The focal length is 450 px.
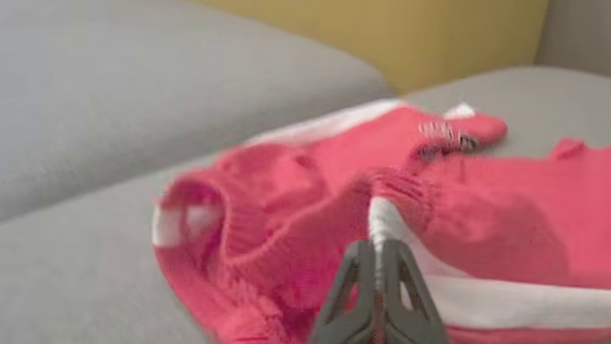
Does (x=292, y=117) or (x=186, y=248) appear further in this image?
(x=292, y=117)

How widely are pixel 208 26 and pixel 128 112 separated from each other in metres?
0.284

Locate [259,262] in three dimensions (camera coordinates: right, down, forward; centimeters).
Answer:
(-1.6, 3.3, 16.2)

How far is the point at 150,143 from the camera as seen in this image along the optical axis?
1.626 ft

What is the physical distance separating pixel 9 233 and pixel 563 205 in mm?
329

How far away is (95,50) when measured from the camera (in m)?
0.647

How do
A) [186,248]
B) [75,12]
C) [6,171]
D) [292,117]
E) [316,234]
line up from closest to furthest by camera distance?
[316,234], [186,248], [6,171], [292,117], [75,12]

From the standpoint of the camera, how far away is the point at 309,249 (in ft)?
0.515

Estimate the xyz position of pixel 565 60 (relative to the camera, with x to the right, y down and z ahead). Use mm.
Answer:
(492, -215, 801)

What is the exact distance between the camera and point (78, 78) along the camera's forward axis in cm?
57.3

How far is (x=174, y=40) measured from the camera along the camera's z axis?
2.215ft

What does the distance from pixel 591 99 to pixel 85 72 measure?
57.4 centimetres

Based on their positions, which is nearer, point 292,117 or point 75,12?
point 292,117

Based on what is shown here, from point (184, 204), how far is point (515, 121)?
29.7 centimetres

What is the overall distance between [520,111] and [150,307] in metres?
0.353

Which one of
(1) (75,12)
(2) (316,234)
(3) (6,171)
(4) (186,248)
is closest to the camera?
(2) (316,234)

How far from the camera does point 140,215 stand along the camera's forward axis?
0.286 m

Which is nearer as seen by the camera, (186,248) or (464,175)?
(186,248)

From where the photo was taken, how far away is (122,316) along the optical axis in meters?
0.208

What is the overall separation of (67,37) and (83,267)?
0.574 meters

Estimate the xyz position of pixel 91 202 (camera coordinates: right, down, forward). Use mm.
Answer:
(-137, 21, 311)

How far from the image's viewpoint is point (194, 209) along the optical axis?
220mm

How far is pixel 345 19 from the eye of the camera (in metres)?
0.820
